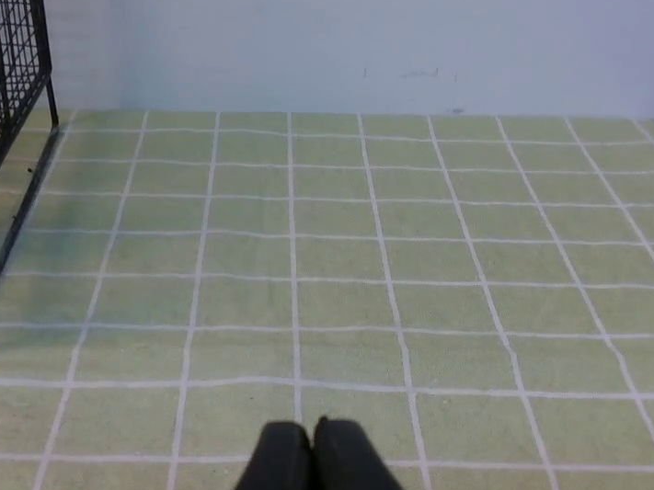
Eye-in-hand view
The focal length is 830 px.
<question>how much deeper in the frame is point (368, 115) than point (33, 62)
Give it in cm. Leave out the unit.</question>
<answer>7.8</answer>
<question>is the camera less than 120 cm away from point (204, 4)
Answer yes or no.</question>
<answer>yes</answer>
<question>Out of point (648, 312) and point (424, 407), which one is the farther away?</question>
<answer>point (648, 312)</answer>
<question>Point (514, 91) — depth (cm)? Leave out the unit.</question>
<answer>58.4</answer>
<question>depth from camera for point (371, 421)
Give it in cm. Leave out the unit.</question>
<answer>33.8</answer>
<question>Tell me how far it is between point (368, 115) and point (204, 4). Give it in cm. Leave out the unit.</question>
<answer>13.5</answer>
